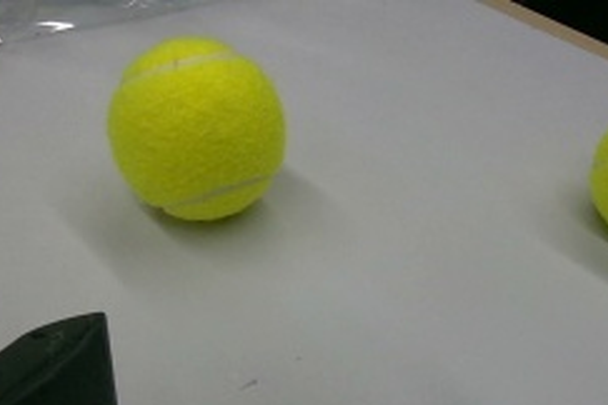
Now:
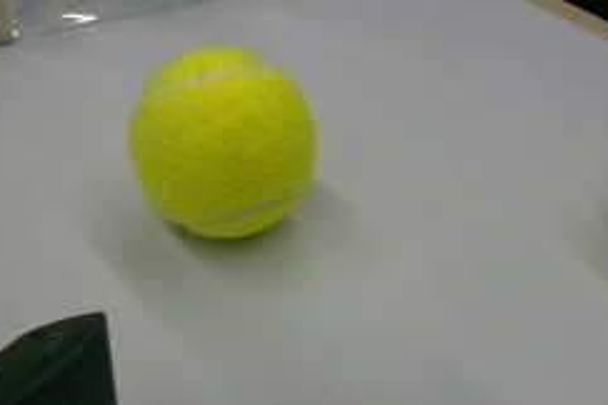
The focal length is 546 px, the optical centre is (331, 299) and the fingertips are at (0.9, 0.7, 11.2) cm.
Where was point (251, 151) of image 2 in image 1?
[223, 132]
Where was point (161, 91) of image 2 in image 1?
[137, 79]
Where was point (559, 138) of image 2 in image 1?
[519, 129]
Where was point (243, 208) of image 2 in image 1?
[218, 188]
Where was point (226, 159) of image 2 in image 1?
[199, 140]
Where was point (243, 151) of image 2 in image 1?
[216, 132]
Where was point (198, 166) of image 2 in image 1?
[174, 147]
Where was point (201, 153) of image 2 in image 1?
[176, 135]
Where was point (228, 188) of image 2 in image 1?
[202, 168]
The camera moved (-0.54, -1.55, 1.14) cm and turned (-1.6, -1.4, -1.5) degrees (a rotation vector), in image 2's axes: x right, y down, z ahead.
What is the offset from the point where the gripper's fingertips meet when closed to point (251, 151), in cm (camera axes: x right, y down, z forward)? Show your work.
Same point in image 1: (223, 132)
Lens distortion: small
Corrected for the turn = (223, 132) rotated by (1.6, 1.4, 1.5) degrees = (241, 113)
Shift in y = 113 − 151 = -38 px
Pixels from centre = 113 − 299 = -186 px
Depth = (focal length × move down − pixels from centre × move ahead) / shift = (546 × (-1.55) − (-186) × 1.14) / (-38) = (-846.3 − (-212.04)) / (-38) = -634.26 / (-38) = 16.7 cm
Right of the camera = (x − centre x) × depth / focal length = (251 − 331) × 16.7 / 546 = -2.4 cm
Down from the camera = (y − centre y) × depth / focal length = (151 − 299) × 16.7 / 546 = -4.5 cm
Offset = (right, down, depth) − fingertips = (-2.4, -4.5, 16.7) − (0.9, 0.7, 11.2) = (-3.3, -5.2, 5.5) cm
If I closed now, would that point be between the fingertips? no
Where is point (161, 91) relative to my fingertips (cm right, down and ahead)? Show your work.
Same point in image 1: (137, 79)
Lens distortion: small
Corrected for the turn = (137, 79) rotated by (1.6, 1.4, 1.5) degrees = (156, 58)
Shift in y = 58 − 91 = -33 px
Pixels from centre = 58 − 299 = -241 px
Depth = (focal length × move down − pixels from centre × move ahead) / shift = (546 × (-1.55) − (-241) × 1.14) / (-33) = (-846.3 − (-274.74)) / (-33) = -571.56 / (-33) = 17.3 cm
Right of the camera = (x − centre x) × depth / focal length = (161 − 331) × 17.3 / 546 = -5.4 cm
Down from the camera = (y − centre y) × depth / focal length = (91 − 299) × 17.3 / 546 = -6.6 cm
Offset = (right, down, depth) − fingertips = (-5.4, -6.6, 17.3) − (0.9, 0.7, 11.2) = (-6.3, -7.3, 6.1) cm
If I closed now, would that point be between the fingertips? no
